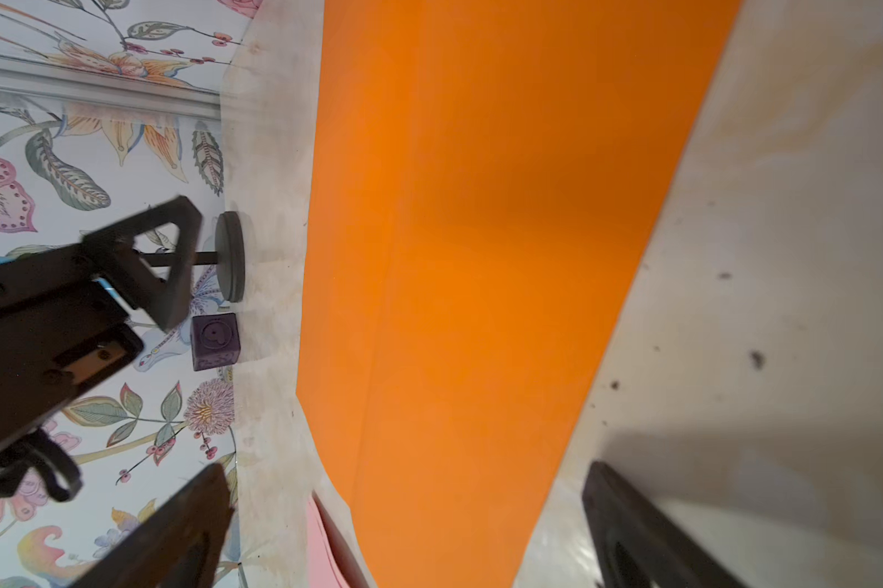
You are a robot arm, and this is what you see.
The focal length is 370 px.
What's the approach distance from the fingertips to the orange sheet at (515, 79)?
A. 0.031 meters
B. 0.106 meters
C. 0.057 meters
C
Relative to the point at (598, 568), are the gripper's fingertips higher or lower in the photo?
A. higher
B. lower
A
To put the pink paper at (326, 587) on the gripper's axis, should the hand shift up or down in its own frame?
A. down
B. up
A
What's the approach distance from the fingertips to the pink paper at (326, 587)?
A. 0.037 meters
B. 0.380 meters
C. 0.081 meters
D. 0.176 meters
C
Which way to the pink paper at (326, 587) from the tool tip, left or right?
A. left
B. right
A
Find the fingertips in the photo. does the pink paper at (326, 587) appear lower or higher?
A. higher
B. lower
B
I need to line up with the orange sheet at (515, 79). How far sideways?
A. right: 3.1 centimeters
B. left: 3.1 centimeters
A
